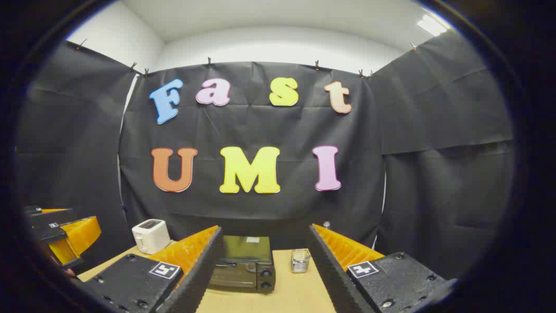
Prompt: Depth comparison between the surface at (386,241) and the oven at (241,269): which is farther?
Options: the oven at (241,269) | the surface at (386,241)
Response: the surface at (386,241)

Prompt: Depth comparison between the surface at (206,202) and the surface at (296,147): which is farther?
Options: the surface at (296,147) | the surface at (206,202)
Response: the surface at (296,147)

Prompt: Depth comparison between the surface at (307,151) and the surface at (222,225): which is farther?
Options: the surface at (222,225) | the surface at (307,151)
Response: the surface at (307,151)

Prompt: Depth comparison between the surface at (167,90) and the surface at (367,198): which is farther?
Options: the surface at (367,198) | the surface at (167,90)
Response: the surface at (367,198)

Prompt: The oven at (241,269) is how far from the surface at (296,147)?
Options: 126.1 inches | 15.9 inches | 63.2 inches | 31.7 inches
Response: 31.7 inches

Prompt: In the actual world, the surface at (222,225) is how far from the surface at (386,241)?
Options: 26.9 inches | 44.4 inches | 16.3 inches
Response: 44.4 inches

